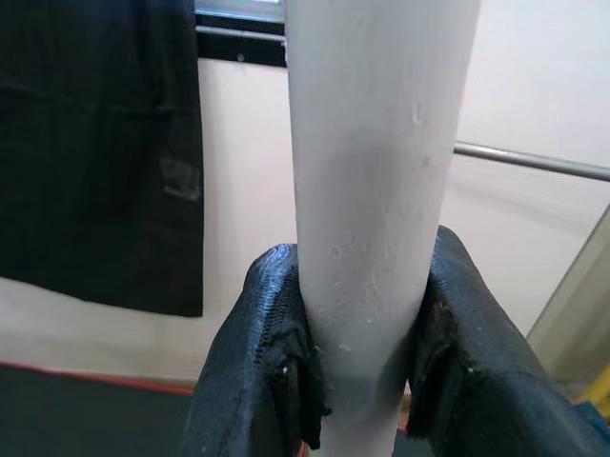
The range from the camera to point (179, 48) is 0.498 m.
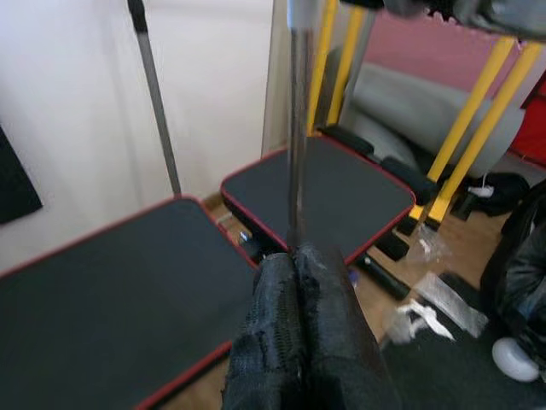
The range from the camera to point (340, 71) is 1.155 m.
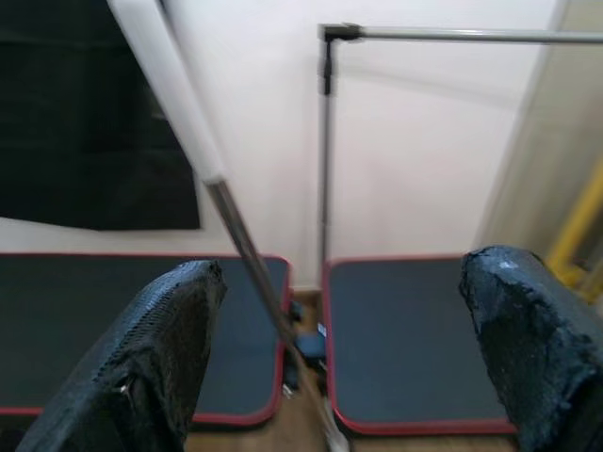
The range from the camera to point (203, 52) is 0.723 m.
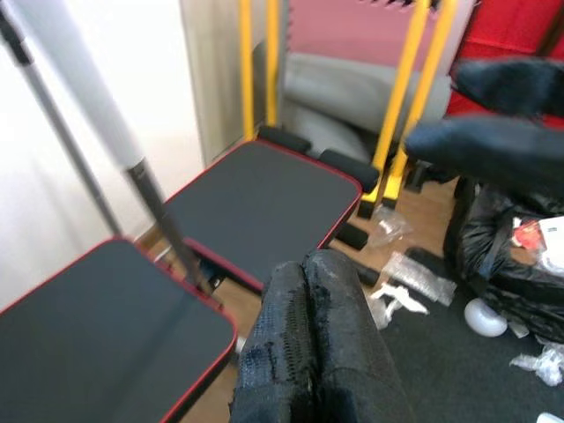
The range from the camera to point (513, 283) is 0.915 m.
